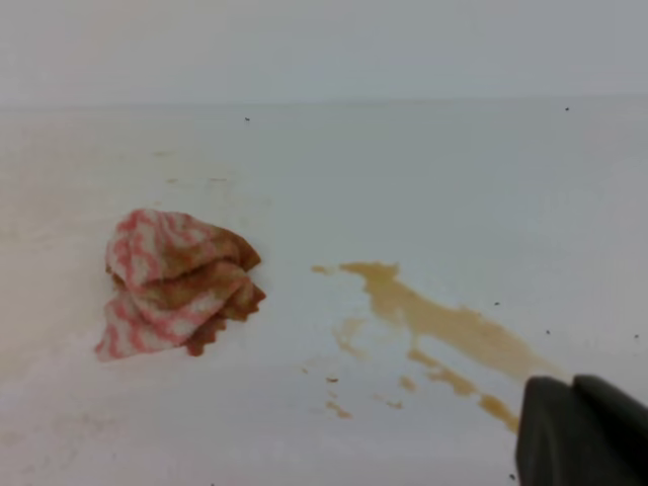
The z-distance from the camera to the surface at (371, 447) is 330 mm.
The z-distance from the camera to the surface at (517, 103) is 678 mm.
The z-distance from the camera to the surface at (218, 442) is 326 mm.
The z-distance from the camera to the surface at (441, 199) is 525 mm.
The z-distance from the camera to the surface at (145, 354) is 371 mm.
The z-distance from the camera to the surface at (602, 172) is 580 mm.
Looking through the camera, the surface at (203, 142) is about 577 mm away.
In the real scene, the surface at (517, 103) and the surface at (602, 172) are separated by 141 mm, point to point.
